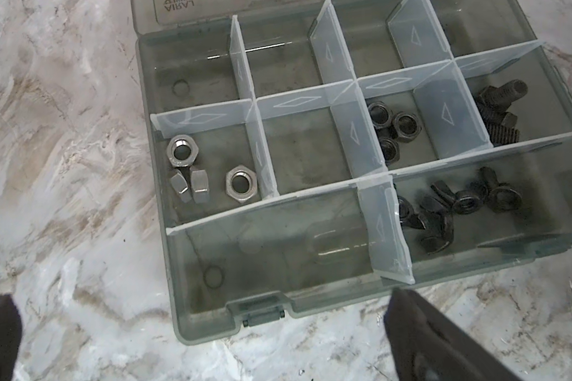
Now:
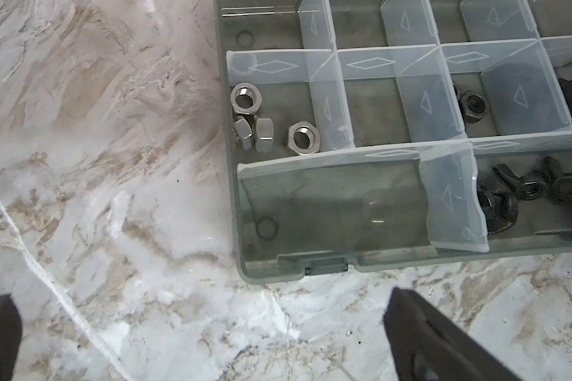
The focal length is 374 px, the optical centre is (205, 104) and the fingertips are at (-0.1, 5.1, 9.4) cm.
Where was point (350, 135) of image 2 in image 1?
[273, 183]
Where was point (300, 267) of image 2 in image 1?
[237, 321]
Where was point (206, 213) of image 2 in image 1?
[154, 269]
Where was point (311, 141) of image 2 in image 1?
[249, 184]
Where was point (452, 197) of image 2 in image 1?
[383, 228]
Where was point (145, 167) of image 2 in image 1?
[91, 231]
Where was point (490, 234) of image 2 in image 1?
[428, 256]
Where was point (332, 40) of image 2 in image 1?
[251, 88]
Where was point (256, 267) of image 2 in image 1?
[205, 318]
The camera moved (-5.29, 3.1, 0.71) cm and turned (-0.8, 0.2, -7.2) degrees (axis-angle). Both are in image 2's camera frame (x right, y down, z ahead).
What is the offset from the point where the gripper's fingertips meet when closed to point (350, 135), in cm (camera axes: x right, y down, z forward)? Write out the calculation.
Same point in image 1: (273, 183)
Lens distortion: small
Corrected for the turn = (273, 183) rotated by (0.8, -0.2, 7.2) degrees = (261, 185)
Disparity in x = 261 - 350 = -89 px
Pixels from centre = 261 - 205 = 56 px
Depth = (focal length * move right - pixels from centre * move ahead) / disparity = (374 * (-5.29) - 56 * 0.71) / (-89) = (-1978.46 - 39.76) / (-89) = -2018.22 / (-89) = 22.7 cm
Right of the camera = (x - centre x) * depth / focal length = (350 - 205) * 22.7 / 374 = 8.8 cm
Down from the camera = (y - centre y) * depth / focal length = (135 - 104) * 22.7 / 374 = 1.9 cm
Offset = (right, down, depth) - fingertips = (8.8, 1.9, 22.7) - (-0.1, 5.1, 9.4) = (8.9, -3.2, 13.3) cm
Would closing now pinch that exact spot? no
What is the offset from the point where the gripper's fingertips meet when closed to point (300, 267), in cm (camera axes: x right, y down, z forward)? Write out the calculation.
Same point in image 1: (237, 321)
Lens distortion: small
Corrected for the turn = (237, 321) rotated by (0.8, -0.2, 7.2) degrees = (209, 316)
Disparity in x = 209 - 300 = -91 px
Pixels from centre = 209 - 205 = 4 px
Depth = (focal length * move right - pixels from centre * move ahead) / disparity = (374 * (-5.29) - 4 * 0.71) / (-91) = (-1978.46 - 2.84) / (-91) = -1981.3 / (-91) = 21.8 cm
Right of the camera ≈ 5.6 cm
Down from the camera ≈ 8.9 cm
Offset = (right, down, depth) - fingertips = (5.6, 8.9, 21.8) - (-0.1, 5.1, 9.4) = (5.7, 3.8, 12.4) cm
Would closing now pinch that exact spot? no
